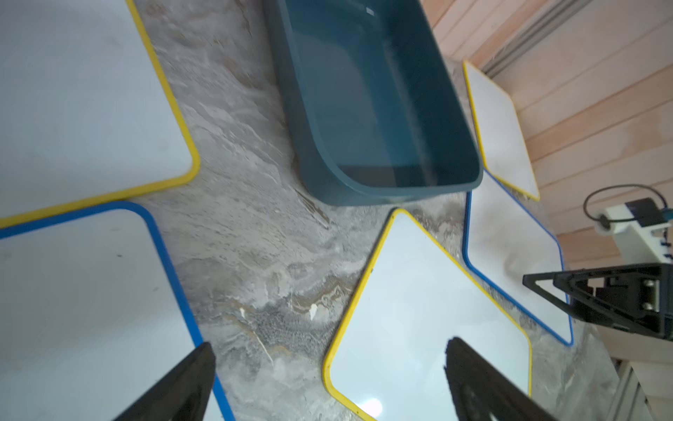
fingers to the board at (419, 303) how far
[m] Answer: 0.216 meters
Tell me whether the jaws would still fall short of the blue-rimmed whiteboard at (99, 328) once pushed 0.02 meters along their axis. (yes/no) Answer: Yes
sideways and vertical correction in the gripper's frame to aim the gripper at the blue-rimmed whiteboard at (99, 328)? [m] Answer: Left by 0.145 meters and down by 0.037 meters
